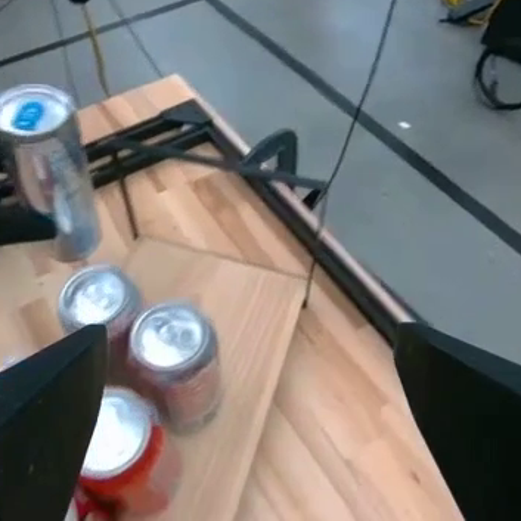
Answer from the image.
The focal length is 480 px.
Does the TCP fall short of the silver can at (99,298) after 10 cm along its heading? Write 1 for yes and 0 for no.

1

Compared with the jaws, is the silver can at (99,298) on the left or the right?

left

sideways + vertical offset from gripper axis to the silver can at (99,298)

9.3 cm left and 9.5 cm down

